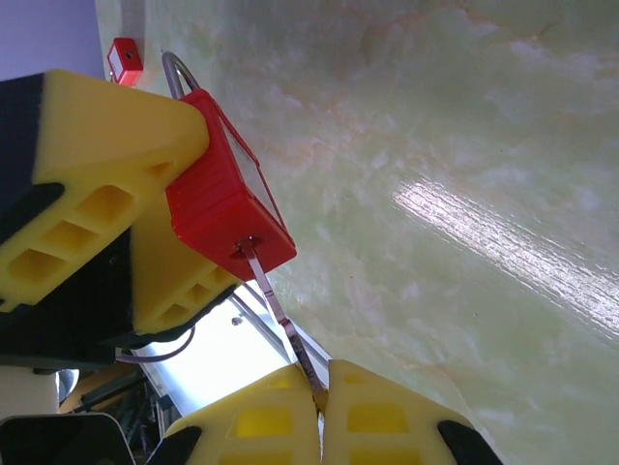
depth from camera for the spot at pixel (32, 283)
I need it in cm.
Approximately 9 cm
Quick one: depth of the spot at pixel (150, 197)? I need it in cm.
Approximately 9 cm
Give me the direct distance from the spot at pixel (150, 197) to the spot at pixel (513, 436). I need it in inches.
Approximately 9 in
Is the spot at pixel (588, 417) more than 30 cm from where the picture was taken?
No
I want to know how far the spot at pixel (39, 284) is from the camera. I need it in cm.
Approximately 9 cm
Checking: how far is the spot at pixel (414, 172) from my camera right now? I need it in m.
Approximately 0.21 m
